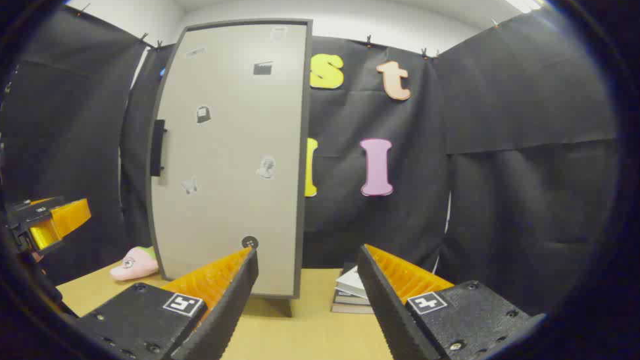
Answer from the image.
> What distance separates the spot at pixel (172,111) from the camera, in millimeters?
roughly 393mm
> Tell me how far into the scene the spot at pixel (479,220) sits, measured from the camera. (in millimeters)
roughly 716mm
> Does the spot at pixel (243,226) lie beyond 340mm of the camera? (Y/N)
Y
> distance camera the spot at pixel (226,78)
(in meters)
roughly 0.404m
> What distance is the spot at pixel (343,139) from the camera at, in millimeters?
roughly 946mm
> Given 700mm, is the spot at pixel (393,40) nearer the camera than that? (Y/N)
N
